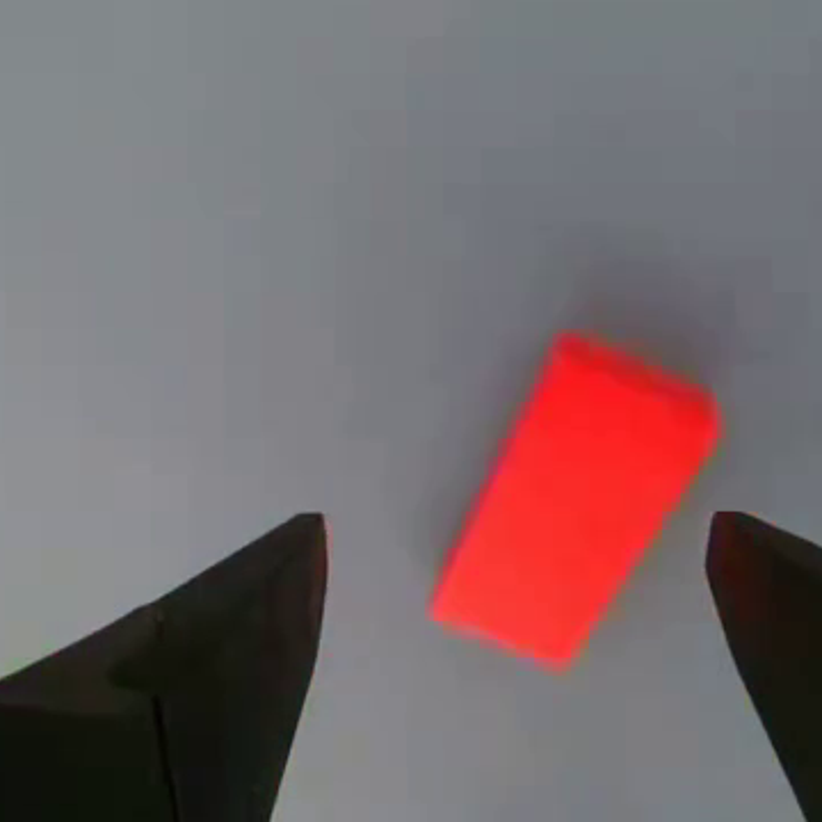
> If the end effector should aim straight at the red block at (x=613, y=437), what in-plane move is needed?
right: 1.8 centimetres, then up: 0.8 centimetres
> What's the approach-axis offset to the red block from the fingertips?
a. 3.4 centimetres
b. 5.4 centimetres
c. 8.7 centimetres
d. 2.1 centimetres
d
